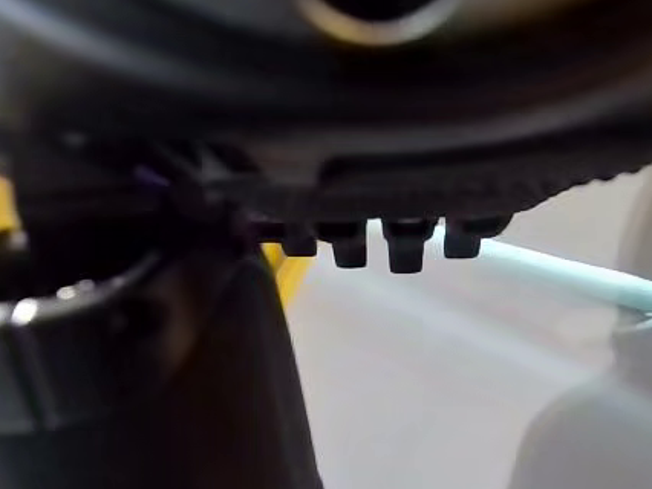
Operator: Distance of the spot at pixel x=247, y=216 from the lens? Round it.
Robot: about 3 inches
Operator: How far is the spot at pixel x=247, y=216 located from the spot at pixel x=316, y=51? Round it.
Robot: about 1 inch
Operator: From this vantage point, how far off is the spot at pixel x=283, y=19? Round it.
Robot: about 2 inches
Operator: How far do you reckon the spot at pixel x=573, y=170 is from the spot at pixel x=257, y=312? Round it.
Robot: about 2 inches
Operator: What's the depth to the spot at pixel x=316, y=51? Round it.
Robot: about 2 inches
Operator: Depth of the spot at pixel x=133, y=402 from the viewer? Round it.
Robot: about 2 inches
